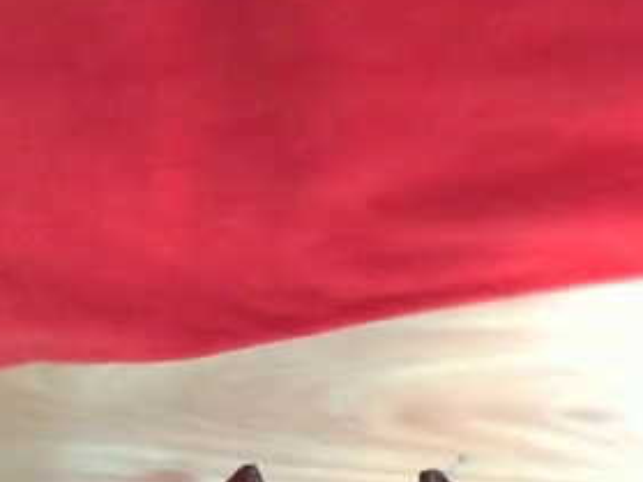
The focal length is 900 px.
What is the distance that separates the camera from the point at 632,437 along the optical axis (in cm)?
27.0

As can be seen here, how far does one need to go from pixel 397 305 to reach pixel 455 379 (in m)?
0.040

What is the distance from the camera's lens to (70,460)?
257 mm

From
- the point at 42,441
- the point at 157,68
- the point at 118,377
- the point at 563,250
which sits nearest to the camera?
the point at 157,68

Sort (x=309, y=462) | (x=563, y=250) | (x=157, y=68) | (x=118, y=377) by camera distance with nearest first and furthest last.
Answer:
(x=157, y=68)
(x=563, y=250)
(x=118, y=377)
(x=309, y=462)

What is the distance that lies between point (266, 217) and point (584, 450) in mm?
146

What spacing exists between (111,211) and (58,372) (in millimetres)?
62

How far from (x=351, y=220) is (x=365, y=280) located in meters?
0.020

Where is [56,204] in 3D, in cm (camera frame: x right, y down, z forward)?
(-5.2, -0.7, 18.1)

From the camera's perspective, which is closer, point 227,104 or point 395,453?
point 227,104

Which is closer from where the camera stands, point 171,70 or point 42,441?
point 171,70

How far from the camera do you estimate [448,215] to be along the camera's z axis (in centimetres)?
19.0

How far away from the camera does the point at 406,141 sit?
17.4 cm

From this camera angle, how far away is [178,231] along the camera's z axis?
189mm

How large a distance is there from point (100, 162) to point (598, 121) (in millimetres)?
94

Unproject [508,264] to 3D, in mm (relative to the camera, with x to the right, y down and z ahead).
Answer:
(42, 5, 203)

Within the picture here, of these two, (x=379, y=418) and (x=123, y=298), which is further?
(x=379, y=418)

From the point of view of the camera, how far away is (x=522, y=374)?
9.40 inches

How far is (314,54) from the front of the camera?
0.159m

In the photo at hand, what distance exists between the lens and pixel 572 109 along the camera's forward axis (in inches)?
6.73

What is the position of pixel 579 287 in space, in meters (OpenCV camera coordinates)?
(0.061, 0.011, 0.211)

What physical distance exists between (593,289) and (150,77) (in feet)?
0.376

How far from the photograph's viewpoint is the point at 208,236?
19.0 centimetres
